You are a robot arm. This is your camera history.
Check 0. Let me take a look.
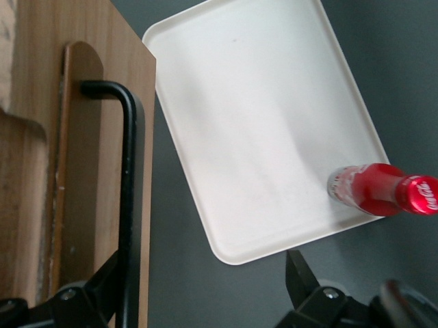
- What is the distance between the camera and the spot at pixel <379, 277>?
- roughly 35.8 centimetres
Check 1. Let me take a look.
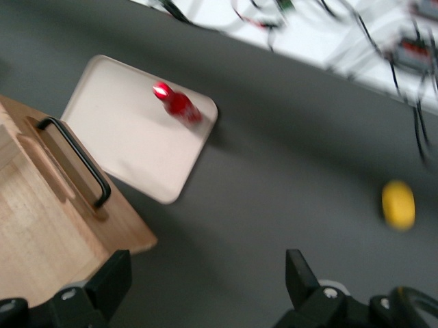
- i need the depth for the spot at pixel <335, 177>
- roughly 57.0 centimetres
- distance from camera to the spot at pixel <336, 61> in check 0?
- roughly 37.6 centimetres
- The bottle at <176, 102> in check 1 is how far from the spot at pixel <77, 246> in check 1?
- roughly 29.2 centimetres
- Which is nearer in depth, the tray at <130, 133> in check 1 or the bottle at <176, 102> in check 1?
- the bottle
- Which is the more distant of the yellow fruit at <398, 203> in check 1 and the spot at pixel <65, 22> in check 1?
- the spot at pixel <65, 22> in check 1
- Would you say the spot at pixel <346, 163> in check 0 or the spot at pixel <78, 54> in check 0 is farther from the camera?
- the spot at pixel <346, 163> in check 0
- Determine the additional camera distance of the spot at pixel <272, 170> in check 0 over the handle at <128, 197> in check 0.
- roughly 25.8 centimetres
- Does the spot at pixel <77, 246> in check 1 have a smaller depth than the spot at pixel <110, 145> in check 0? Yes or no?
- no
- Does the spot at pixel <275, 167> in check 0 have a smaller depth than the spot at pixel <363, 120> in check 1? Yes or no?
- yes
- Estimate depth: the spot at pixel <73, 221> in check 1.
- roughly 28.6 centimetres
